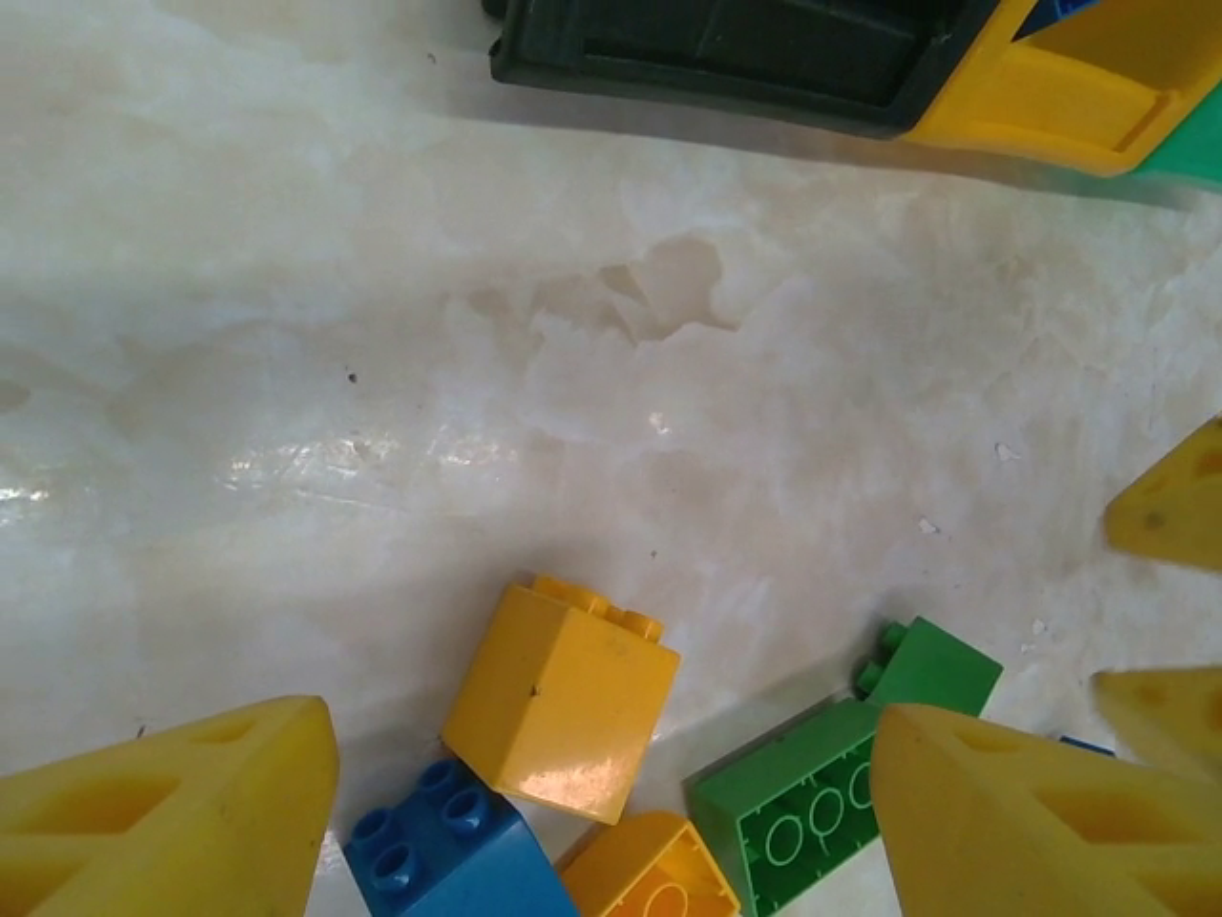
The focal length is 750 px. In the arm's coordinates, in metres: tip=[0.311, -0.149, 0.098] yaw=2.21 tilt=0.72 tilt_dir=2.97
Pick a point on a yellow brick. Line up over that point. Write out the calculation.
Yellow brick: pixel (558, 707)
Spot straight below the gripper: (397, 626)
Gap right in the picture: about 0.023 m
Gap up in the picture: about -0.014 m
Picture right, in the arm's axes = (cos(yaw), sin(yaw)) = (cos(2.21), sin(2.21)) = (-0.597, 0.803)
Picture up, in the arm's axes = (-sin(yaw), cos(yaw)) = (-0.803, -0.597)
Move = gap right * picture right + gap up * picture up = 0.023 * (-0.597, 0.803) + (-0.014) * (-0.803, -0.597) = (-0.002, 0.027) m
New position = tip + move = (0.311, -0.149) + (-0.002, 0.027) = (0.309, -0.122) m
Length of the move = sqrt((-0.002)^2 + 0.027^2) = 0.027 m
Lined up to begin with (within 0.02 m)? 0.027 >= 0.02, so no
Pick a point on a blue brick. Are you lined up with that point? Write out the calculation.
Blue brick: pixel (451, 851)
Spot straight below the gripper: (397, 626)
Gap right in the picture: about 0.003 m
Gap up in the picture: about -0.040 m
Picture right, in the arm's axes = (cos(yaw), sin(yaw)) = (cos(2.21), sin(2.21)) = (-0.597, 0.803)
Picture up, in the arm's axes = (-sin(yaw), cos(yaw)) = (-0.803, -0.597)
Move = gap right * picture right + gap up * picture up = 0.003 * (-0.597, 0.803) + (-0.040) * (-0.803, -0.597) = (0.030, 0.026) m
New position = tip + move = (0.311, -0.149) + (0.030, 0.026) = (0.341, -0.123) m
Length of the move = sqrt(0.030^2 + 0.026^2) = 0.040 m
Lined up (within 0.02 m)? 0.040 >= 0.02, so no
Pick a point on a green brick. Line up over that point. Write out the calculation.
Green brick: pixel (783, 812)
Spot straight below the gripper: (397, 626)
Gap right in the picture: about 0.097 m
Gap up in the picture: about -0.056 m
Picture right, in the arm's axes = (cos(yaw), sin(yaw)) = (cos(2.21), sin(2.21)) = (-0.597, 0.803)
Picture up, in the arm's axes = (-sin(yaw), cos(yaw)) = (-0.803, -0.597)
Move = gap right * picture right + gap up * picture up = 0.097 * (-0.597, 0.803) + (-0.056) * (-0.803, -0.597) = (-0.013, 0.111) m
New position = tip + move = (0.311, -0.149) + (-0.013, 0.111) = (0.298, -0.038) m
Length of the move = sqrt((-0.013)^2 + 0.111^2) = 0.112 m
Lined up to begin with (within 0.02 m)? 0.112 >= 0.02, so no
